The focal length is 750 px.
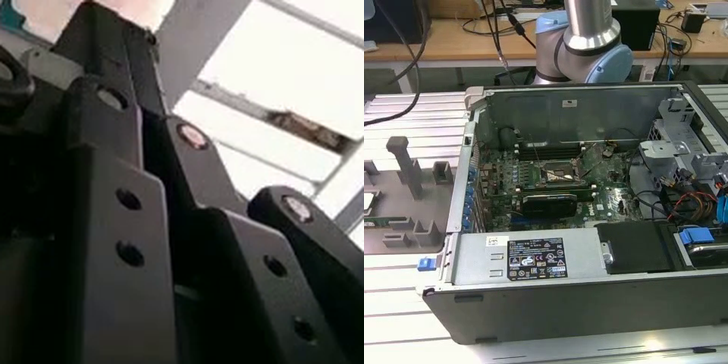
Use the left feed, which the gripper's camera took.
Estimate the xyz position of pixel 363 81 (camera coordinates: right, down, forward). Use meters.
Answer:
(0.061, -0.035, 0.264)

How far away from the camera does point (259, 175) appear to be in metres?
0.288

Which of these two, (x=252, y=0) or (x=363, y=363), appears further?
(x=252, y=0)

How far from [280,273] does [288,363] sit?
0.066 ft

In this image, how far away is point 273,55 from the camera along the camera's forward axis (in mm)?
254

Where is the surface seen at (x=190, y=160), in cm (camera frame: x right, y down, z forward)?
(0.1, -0.4, 12.6)

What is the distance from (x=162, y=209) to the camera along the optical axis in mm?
100

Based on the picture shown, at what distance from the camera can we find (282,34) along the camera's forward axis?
24.9 cm

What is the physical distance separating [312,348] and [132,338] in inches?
0.95

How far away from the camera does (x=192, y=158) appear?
12.7cm

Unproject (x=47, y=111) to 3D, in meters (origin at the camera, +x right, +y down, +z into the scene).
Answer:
(-0.022, -0.011, 0.119)

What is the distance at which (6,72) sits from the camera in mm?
112

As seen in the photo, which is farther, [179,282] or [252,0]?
[252,0]

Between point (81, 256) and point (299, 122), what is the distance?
20.3 centimetres

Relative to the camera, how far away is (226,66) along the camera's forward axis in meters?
0.255

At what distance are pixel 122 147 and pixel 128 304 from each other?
0.124 ft

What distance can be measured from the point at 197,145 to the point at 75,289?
0.061 meters

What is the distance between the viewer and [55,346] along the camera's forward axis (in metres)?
0.072

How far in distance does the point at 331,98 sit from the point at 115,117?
6.37 inches

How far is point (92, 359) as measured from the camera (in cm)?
6.9

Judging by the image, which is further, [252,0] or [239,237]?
[252,0]
